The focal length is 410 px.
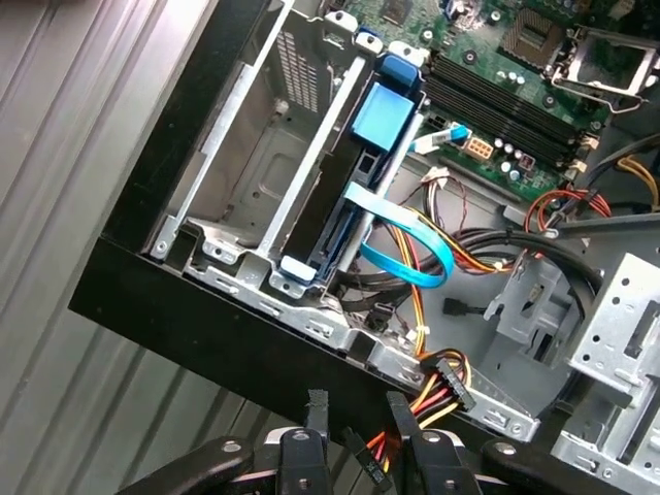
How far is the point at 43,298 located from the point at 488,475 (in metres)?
0.38

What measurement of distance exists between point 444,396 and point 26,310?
35.8cm

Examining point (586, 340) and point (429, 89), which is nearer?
point (586, 340)

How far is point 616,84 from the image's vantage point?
1.076ft

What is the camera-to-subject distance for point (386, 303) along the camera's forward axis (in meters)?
0.28

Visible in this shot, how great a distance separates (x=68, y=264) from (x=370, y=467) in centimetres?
31.8

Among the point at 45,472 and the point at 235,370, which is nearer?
the point at 235,370

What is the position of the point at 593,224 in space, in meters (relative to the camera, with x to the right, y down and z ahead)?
(0.176, -0.019, 0.270)

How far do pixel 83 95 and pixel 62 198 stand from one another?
0.09m

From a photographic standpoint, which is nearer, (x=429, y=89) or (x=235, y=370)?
(x=235, y=370)

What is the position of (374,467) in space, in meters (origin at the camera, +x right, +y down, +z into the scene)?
(0.017, 0.081, 0.153)

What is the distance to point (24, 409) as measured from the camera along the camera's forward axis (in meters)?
0.35

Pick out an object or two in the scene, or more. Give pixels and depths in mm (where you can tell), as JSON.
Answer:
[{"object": "blue cable", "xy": [419, 276]}, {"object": "disk", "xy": [345, 221], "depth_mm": 198}]

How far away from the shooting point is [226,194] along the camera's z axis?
30.5cm

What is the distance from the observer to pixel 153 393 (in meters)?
0.35

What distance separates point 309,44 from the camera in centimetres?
21.6

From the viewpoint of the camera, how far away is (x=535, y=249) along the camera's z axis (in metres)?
0.28

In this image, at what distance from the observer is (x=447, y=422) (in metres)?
0.18
